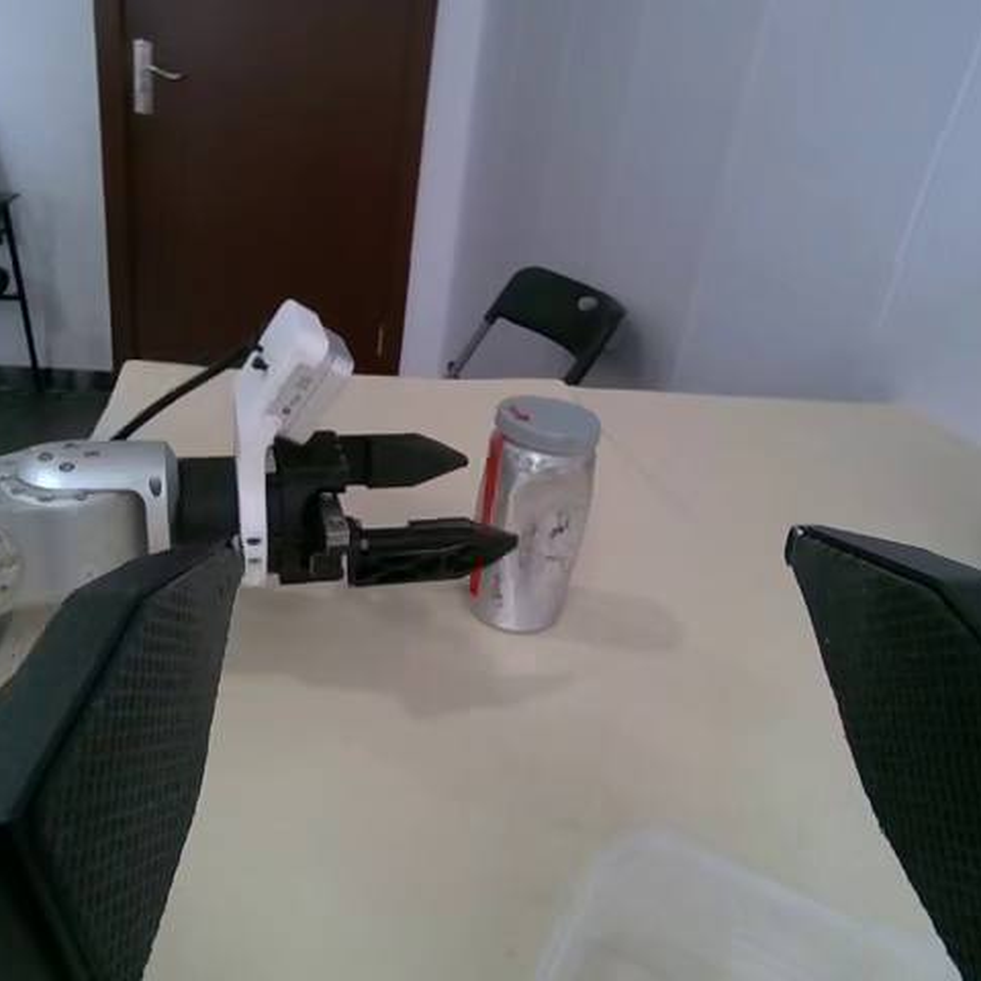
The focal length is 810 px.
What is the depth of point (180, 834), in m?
0.078
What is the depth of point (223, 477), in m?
0.324
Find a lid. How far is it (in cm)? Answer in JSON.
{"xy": [558, 428], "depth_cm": 37.3}
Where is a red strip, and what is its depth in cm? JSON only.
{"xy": [495, 444], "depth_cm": 38.0}
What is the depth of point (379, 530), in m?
0.334
